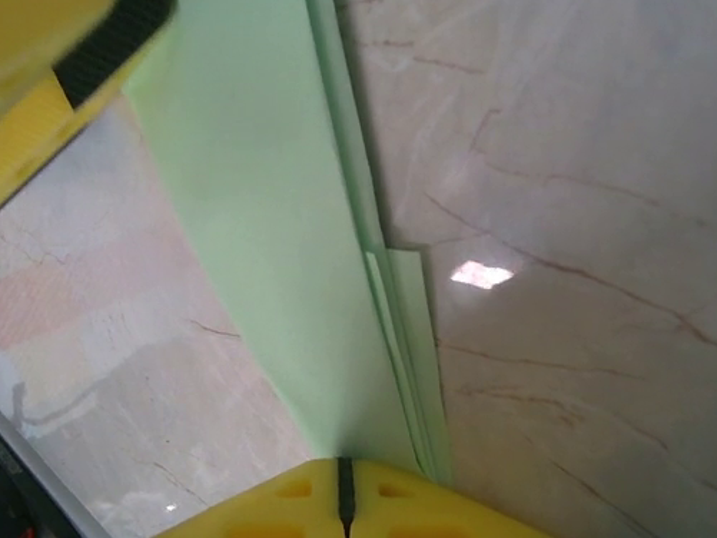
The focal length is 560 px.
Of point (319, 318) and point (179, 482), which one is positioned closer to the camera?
point (319, 318)

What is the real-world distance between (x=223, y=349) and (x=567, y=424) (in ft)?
0.23

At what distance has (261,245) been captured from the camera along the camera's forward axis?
0.281ft

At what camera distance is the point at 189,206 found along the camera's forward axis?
96mm

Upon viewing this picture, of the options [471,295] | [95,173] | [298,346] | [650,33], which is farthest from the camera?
[95,173]

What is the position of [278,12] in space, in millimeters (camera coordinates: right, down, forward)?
(-9, -30, 66)

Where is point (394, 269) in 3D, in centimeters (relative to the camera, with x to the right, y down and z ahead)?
(0.4, 0.0, 7.0)

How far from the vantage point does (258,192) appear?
8.1 centimetres

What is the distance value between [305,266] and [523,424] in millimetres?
36

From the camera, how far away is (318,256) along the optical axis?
0.08 m

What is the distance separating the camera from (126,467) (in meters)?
0.19

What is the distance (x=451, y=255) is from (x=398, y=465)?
0.04 meters

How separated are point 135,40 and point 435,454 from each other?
0.07 metres

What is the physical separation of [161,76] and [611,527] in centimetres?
8.7

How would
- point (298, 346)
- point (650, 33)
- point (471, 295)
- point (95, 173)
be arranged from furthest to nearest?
1. point (95, 173)
2. point (298, 346)
3. point (471, 295)
4. point (650, 33)

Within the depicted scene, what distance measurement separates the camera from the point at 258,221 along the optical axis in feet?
0.28

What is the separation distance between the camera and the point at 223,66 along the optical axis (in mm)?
76

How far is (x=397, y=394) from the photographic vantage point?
77 millimetres

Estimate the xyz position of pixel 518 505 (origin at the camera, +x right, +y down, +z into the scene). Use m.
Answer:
(0.020, 0.030, 0.072)

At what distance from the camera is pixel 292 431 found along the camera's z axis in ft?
0.34

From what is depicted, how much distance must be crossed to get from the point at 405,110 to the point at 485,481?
0.05 metres

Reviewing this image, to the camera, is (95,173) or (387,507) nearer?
(387,507)

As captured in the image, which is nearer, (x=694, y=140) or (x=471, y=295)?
(x=694, y=140)
